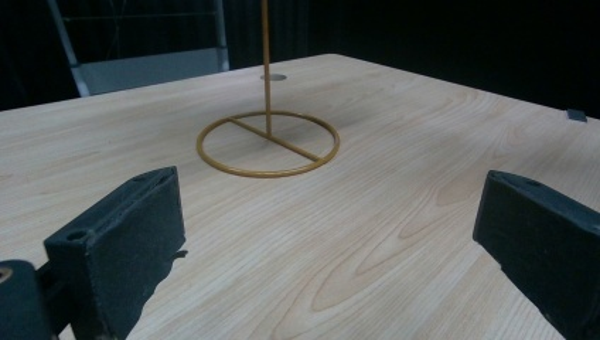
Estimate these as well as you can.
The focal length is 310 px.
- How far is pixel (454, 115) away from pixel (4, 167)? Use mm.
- 531 mm
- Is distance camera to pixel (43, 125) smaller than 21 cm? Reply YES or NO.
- NO
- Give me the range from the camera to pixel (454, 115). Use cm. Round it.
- 44 cm
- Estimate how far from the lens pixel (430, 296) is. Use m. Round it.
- 0.19 m
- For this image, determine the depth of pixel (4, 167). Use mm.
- 293 mm
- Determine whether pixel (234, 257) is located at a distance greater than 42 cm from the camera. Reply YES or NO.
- NO
